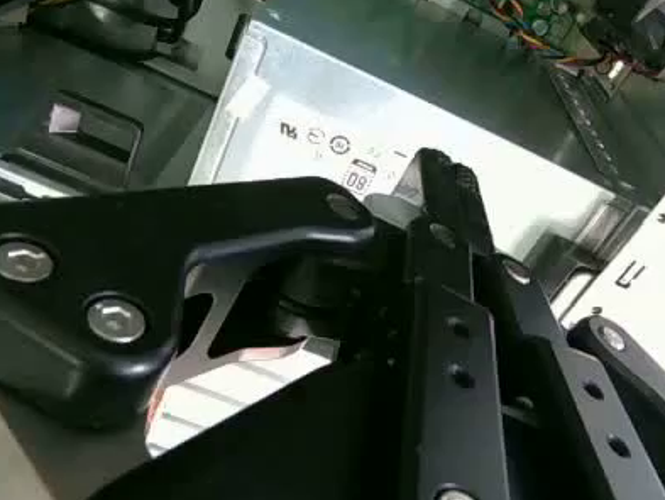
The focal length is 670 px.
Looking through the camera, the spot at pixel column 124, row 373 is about 69 millimetres away.
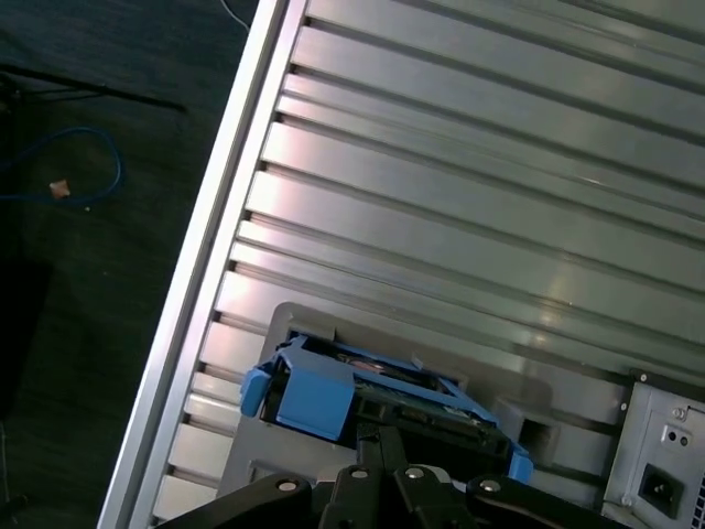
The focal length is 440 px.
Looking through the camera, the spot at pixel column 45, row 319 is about 1136 millimetres away.
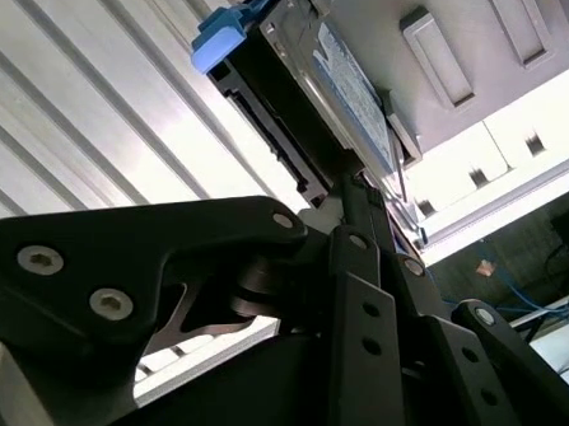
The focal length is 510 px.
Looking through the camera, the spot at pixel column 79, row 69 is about 318 millimetres away.
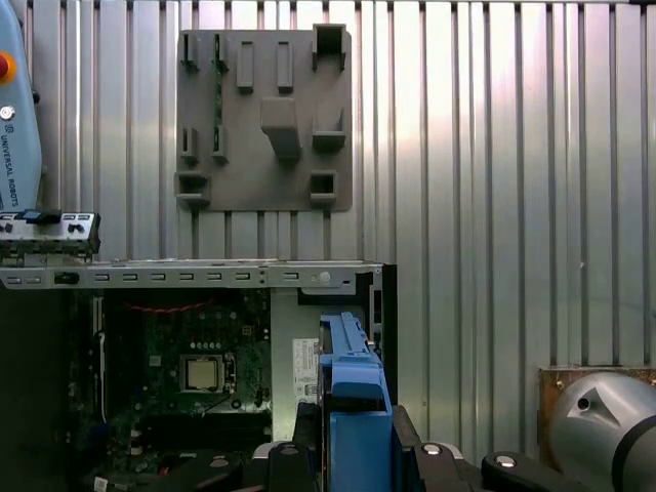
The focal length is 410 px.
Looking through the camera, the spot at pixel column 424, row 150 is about 494 millimetres away.
